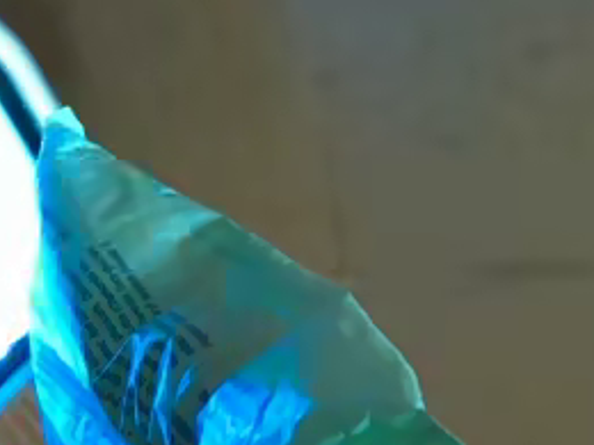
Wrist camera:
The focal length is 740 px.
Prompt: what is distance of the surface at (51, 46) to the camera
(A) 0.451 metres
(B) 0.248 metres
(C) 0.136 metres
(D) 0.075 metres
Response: (B)

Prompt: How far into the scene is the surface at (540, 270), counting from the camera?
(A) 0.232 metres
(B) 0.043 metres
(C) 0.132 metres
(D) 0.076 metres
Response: (A)

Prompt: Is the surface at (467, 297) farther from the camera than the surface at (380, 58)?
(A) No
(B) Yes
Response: (B)

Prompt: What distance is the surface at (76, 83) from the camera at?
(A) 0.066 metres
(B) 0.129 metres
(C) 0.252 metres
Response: (C)

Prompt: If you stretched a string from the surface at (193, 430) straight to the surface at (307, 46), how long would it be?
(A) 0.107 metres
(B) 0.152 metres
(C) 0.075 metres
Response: (B)

